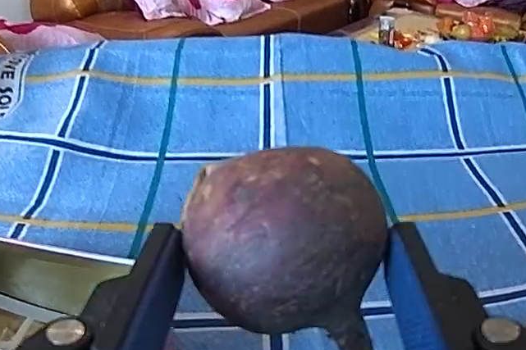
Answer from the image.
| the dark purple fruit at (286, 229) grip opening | 4.2 centimetres |
